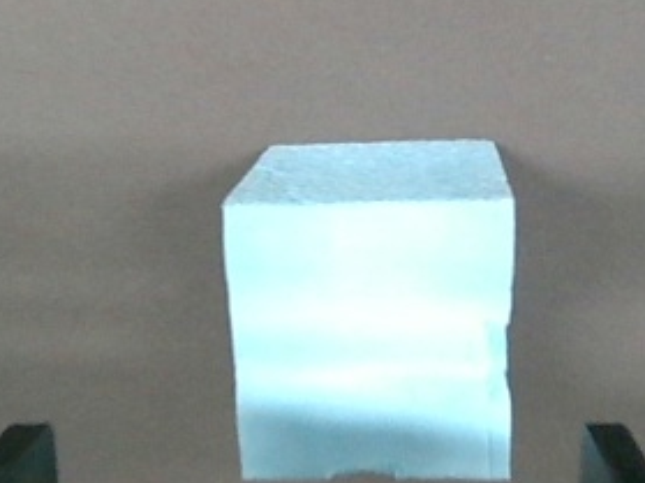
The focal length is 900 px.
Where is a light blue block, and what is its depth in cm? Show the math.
Pixel: (366, 250)
Edge pixels: (232, 310), (509, 310)
Size in the image = 509 − 232 = 277 px
True size ≈ 5.5 cm
Distance = focal length × true size ÷ size in the image = 900 × 5.5 ÷ 277 = 17.9 cm
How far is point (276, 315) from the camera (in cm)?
17.8
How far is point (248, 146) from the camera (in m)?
0.24
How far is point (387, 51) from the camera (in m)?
0.23
